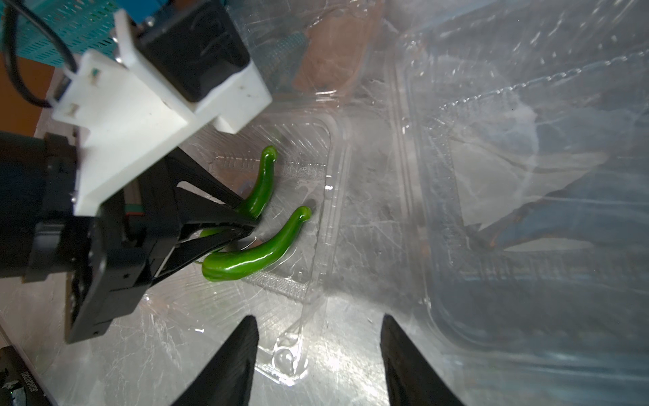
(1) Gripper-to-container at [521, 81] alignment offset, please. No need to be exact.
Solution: 121 millimetres to the right, 86 millimetres up.
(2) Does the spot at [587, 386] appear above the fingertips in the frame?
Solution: No.
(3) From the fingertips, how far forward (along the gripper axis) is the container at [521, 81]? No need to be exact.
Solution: 89 millimetres.
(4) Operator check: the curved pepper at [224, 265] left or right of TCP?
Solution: Left.
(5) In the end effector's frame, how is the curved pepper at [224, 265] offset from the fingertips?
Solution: 74 millimetres to the left, 35 millimetres down, 74 millimetres forward.
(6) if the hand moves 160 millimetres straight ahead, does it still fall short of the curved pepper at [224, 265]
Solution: No.
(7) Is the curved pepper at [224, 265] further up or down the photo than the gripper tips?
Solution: Up.
